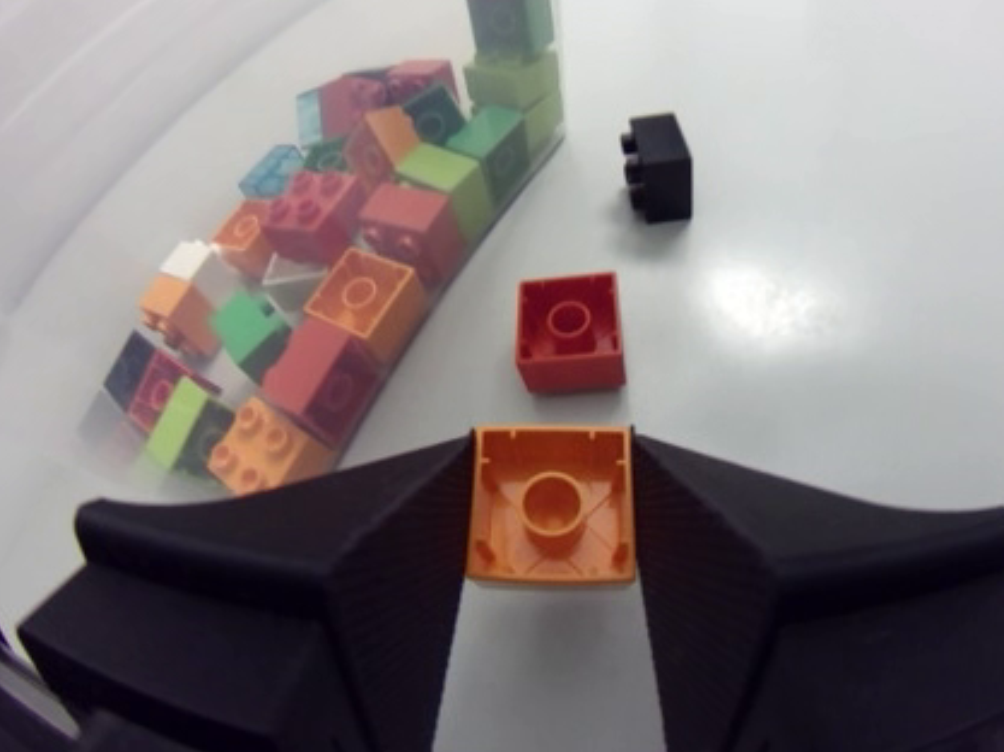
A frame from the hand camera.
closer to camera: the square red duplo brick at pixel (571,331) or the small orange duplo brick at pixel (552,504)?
The small orange duplo brick
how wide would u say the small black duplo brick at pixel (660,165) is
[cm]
About 2.5 cm
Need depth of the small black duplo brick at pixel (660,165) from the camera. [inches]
About 7.5 in
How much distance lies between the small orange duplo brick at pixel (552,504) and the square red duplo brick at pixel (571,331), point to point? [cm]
About 8.1 cm
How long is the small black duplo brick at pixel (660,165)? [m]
About 0.043 m
